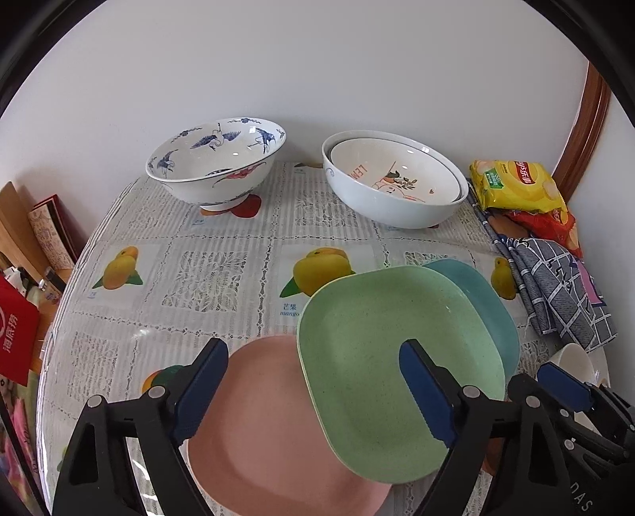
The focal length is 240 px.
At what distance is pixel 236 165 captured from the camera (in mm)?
326

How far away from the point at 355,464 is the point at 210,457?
10.4 centimetres

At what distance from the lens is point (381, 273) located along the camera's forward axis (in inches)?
6.93

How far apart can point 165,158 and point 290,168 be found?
0.194 metres

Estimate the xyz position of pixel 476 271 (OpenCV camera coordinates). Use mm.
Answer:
(174, -6, 221)

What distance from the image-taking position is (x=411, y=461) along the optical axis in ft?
0.343

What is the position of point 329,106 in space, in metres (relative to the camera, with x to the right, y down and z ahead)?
(0.024, -0.263, 0.311)

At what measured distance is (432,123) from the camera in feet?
1.064

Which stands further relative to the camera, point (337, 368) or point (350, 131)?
point (350, 131)

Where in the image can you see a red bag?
(16, 334)

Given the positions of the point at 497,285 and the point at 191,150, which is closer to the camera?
the point at 497,285

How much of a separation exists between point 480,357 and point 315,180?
31.1 centimetres

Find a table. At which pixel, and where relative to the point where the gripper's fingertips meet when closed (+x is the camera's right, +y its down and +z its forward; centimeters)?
[222,278], offset (-9.1, -3.3, 10.2)

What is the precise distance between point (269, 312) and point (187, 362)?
88mm

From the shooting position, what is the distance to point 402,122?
33.0 centimetres

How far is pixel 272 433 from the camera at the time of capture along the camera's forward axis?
0.497ft

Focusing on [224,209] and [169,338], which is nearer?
[169,338]

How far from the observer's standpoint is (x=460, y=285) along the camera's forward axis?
0.748 ft

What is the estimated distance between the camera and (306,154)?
1.221 feet
